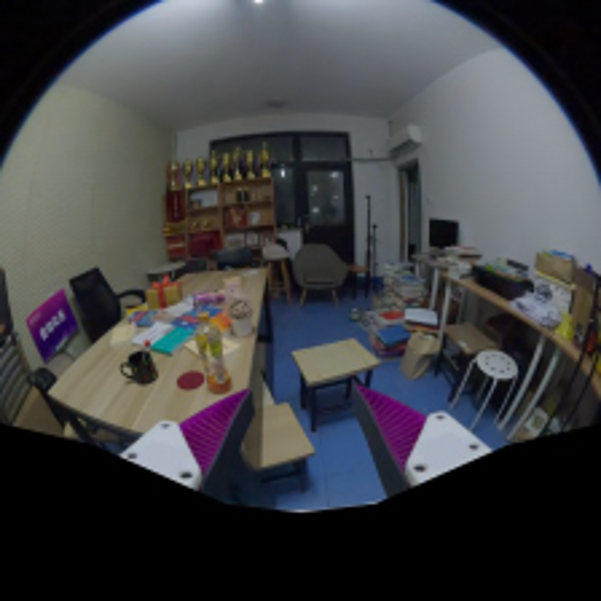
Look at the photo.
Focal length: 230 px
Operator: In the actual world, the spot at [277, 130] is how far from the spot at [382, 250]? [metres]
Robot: I'd say 2.774 metres.
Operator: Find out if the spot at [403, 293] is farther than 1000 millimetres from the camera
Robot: Yes
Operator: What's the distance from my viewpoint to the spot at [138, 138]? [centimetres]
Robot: Somewhere near 195.2 centimetres.
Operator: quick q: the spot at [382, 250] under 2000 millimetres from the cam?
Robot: No
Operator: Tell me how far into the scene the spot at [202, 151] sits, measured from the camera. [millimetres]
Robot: The spot at [202, 151] sits about 3131 millimetres away.
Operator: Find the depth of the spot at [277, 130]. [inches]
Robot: About 122.4 inches from the camera.
